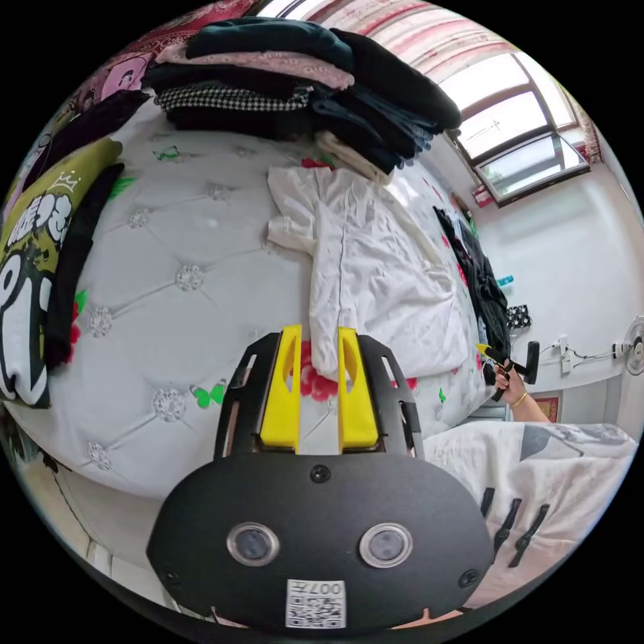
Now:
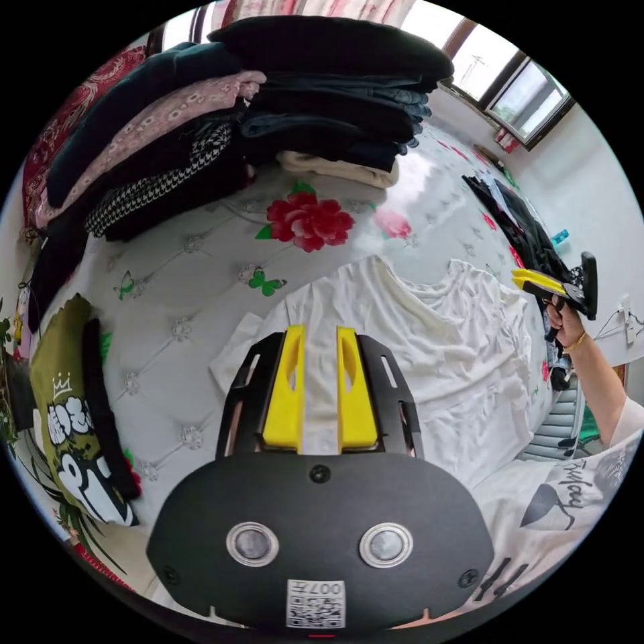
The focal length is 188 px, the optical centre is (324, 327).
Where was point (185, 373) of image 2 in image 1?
[209, 221]
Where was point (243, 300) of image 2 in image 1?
[278, 197]
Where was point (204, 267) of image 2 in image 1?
[250, 168]
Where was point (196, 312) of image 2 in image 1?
[237, 188]
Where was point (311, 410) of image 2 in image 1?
[315, 284]
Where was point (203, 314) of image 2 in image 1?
[243, 191]
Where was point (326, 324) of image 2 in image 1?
[332, 235]
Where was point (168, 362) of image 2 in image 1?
[194, 209]
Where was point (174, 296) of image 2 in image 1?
[218, 173]
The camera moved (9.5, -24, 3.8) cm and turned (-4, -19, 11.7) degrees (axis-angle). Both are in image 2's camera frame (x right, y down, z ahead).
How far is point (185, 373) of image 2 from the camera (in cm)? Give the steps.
Match in image 1: (209, 221)
Lens distortion: too large to triangulate
Depth: about 25.9 cm
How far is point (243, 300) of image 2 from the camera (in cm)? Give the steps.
Match in image 1: (278, 197)
Lens distortion: too large to triangulate
Depth: about 30.5 cm
